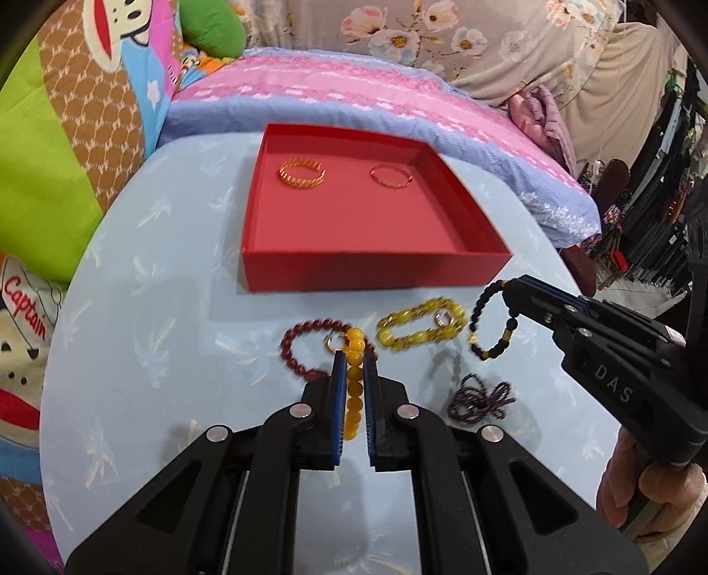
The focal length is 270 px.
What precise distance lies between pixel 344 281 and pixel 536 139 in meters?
1.181

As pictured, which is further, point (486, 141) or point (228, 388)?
point (486, 141)

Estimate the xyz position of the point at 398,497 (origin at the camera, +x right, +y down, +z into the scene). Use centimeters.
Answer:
(2.9, 14.2, 14.2)

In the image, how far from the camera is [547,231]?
0.600 m

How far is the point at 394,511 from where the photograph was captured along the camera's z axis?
0.135 meters

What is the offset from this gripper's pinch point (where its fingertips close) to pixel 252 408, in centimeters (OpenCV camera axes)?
(-6.8, 4.6, 2.9)

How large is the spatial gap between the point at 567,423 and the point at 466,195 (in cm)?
28.6

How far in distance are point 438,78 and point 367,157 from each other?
35.87 inches

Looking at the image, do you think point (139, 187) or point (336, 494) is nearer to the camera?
point (336, 494)

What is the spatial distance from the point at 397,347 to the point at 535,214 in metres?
0.620

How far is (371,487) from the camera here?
0.144 m

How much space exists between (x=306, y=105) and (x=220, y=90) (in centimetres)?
20.7

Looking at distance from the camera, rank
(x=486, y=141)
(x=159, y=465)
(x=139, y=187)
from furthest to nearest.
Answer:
(x=486, y=141) > (x=139, y=187) > (x=159, y=465)

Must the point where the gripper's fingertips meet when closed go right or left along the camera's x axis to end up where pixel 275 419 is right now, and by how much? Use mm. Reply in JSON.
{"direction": "left", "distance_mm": 23}

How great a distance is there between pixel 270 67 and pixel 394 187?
633 mm

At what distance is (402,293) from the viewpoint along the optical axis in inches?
9.55

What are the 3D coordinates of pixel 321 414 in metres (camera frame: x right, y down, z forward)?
(-0.010, 0.040, 0.078)

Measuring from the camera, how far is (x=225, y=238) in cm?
23.6

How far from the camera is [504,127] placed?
801 mm

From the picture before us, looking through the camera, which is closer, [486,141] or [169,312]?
[169,312]

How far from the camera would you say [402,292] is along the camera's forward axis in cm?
24.3

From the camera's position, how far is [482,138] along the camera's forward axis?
541 millimetres

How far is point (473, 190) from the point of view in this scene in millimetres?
402

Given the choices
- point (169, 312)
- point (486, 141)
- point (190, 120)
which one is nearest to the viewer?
point (169, 312)

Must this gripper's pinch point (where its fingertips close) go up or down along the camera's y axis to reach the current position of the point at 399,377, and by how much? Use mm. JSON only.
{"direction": "down", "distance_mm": 34}

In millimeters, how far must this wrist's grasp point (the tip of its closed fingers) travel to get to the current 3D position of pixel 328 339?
74

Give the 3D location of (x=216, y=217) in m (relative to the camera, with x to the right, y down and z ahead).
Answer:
(-0.142, -0.072, 0.249)
